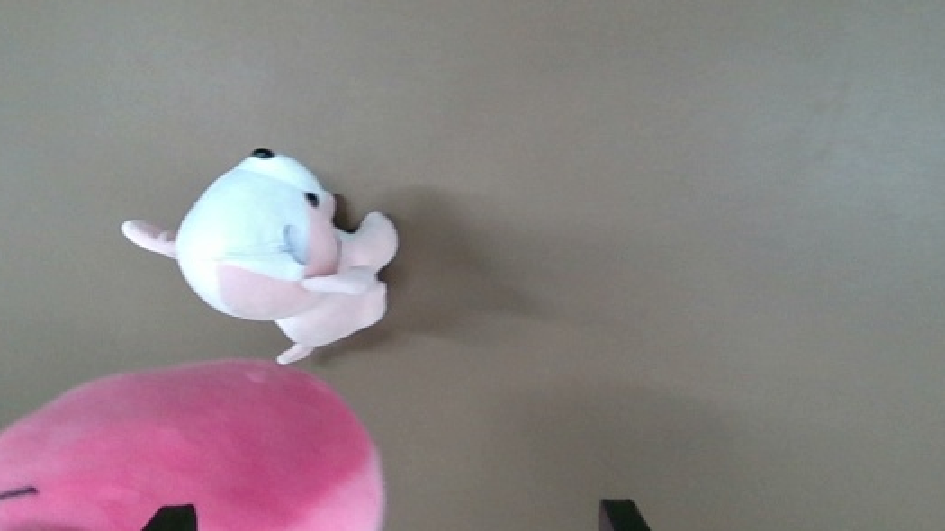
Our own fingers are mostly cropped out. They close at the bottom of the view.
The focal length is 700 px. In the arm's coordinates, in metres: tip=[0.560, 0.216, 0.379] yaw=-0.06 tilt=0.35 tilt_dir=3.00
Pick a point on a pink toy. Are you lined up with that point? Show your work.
Pink toy: pixel (254, 443)
Spot straight below the gripper: (600, 296)
Offset right in the picture ≈ -0.093 m
Offset up in the picture ≈ -0.019 m
Picture right, in the arm's axes = (cos(yaw), sin(yaw)) = (cos(-0.06), sin(-0.06)) = (0.998, -0.060)
Picture up, in the arm's axes = (-sin(yaw), cos(yaw)) = (0.060, 0.998)
Move = offset right × picture right + offset up × picture up = -0.093 × (0.998, -0.060) + (-0.019) × (0.060, 0.998) = (-0.094, -0.013) m
New position = tip + move = (0.560, 0.216) + (-0.094, -0.013) = (0.466, 0.203) m
Distance to move = √((-0.094)² + (-0.013)²) = 0.095 m
Lined up (within 0.02 m)? 0.095 ≥ 0.02, so no
